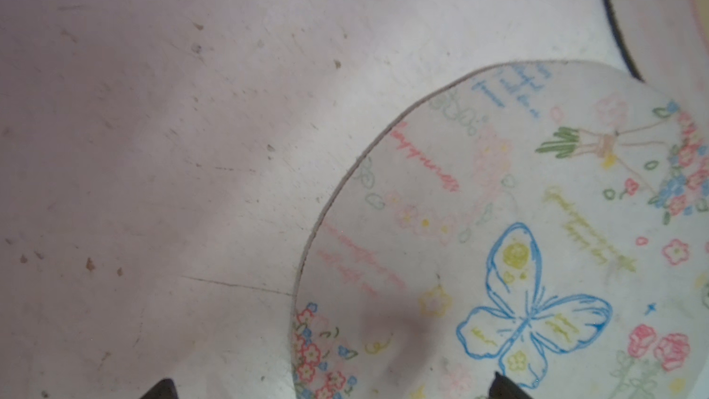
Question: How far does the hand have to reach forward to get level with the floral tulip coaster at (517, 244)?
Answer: 39 mm

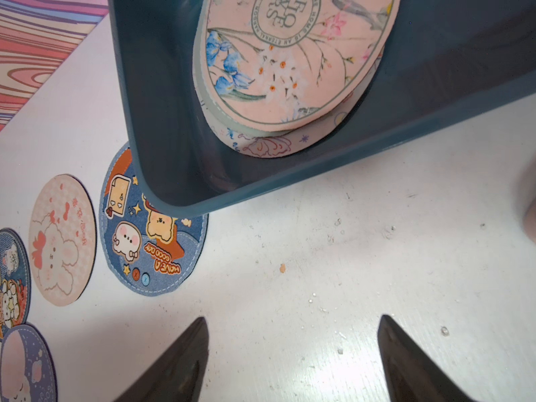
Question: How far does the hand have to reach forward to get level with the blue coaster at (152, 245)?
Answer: 147 mm

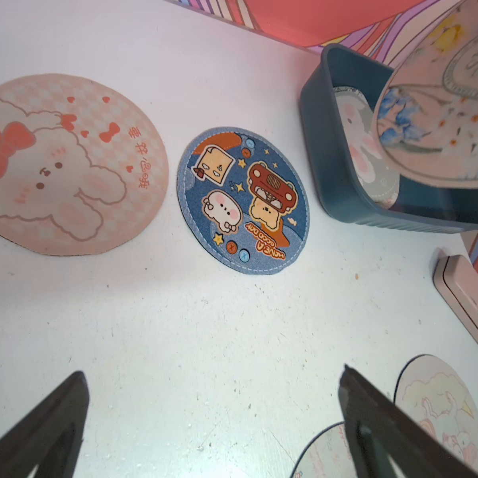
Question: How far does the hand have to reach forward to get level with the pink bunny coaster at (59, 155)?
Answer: 193 mm

